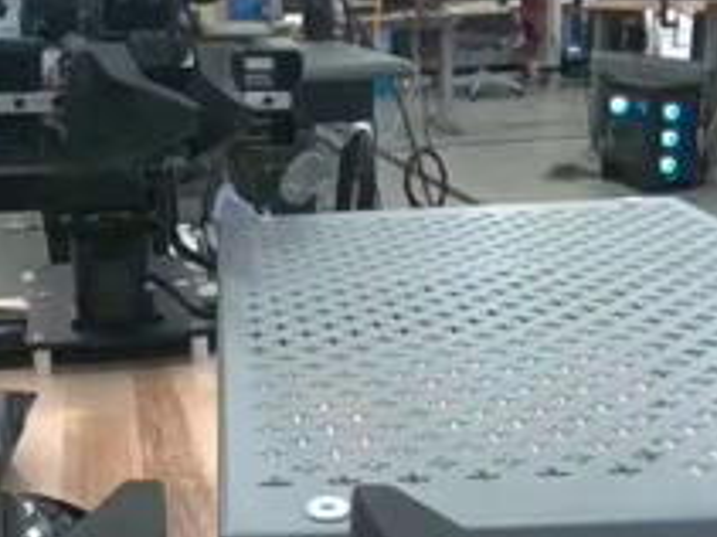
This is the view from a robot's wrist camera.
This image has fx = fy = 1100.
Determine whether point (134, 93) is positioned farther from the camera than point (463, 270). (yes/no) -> yes
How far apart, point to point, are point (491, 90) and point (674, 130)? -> Estimated: 925 mm.
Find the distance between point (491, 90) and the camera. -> The camera is 5968 mm from point (491, 90).
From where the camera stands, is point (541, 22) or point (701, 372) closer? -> The closer one is point (701, 372).
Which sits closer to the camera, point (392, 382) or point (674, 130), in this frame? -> I'd say point (392, 382).
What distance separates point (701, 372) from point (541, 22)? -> It comes to 5703 mm.
